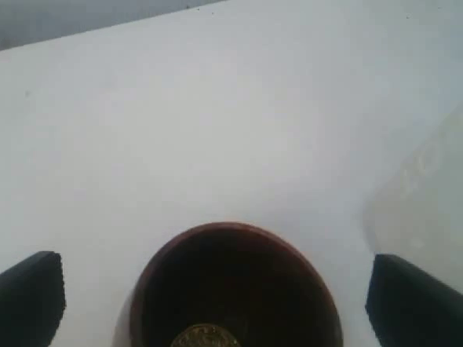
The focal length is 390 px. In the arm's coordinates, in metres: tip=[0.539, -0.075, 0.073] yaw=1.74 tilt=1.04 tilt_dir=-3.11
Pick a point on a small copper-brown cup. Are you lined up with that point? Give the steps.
Small copper-brown cup: pixel (230, 275)
Where the gripper would land if lowered vertically: (176, 341)
Offset right in the image ≈ 0.016 m
Offset up in the image ≈ 0.017 m
Image right, in the arm's axes = (cos(yaw), sin(yaw)) = (cos(1.74), sin(1.74)) = (-0.168, 0.986)
Image up, in the arm's axes = (-sin(yaw), cos(yaw)) = (-0.986, -0.168)
Move = offset right × image right + offset up × image up = 0.016 × (-0.168, 0.986) + 0.017 × (-0.986, -0.168) = (-0.019, 0.013) m
Target = tip + move = (0.539, -0.075) + (-0.019, 0.013) = (0.520, -0.062) m
Distance to move = √((-0.019)² + 0.013²) = 0.023 m
Lined up (within 0.02 m)? 0.023 ≥ 0.02, so no
